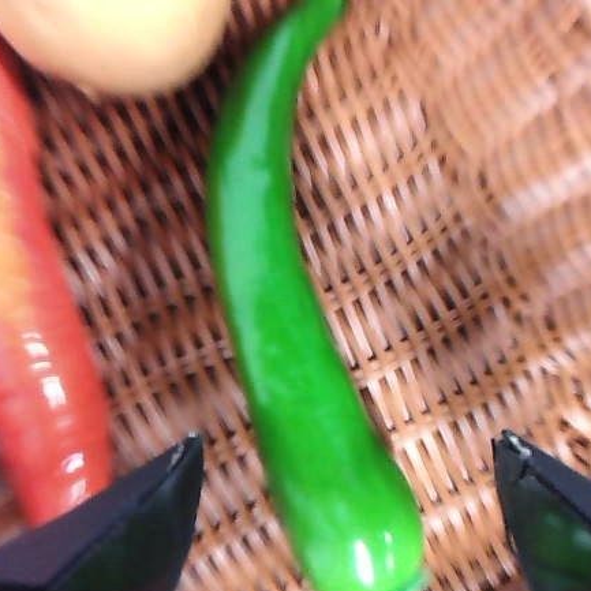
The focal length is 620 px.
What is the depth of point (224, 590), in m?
0.172
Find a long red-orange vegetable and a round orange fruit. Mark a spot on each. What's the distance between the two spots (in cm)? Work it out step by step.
Long red-orange vegetable: at (7, 302), depth ≈ 14.3 cm
Round orange fruit: at (109, 34), depth ≈ 13.7 cm
Offset across the image ≈ 6.4 cm
Depth offset = 14.3 − 13.7 = 0.6 cm
Straight-line distance = √(offset across the image² + depth offset²) = √(6.4² + 0.6²) = 6.4 cm
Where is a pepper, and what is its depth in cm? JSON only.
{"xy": [294, 355], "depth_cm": 14.6}
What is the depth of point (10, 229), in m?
0.144
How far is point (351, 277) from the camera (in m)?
0.178
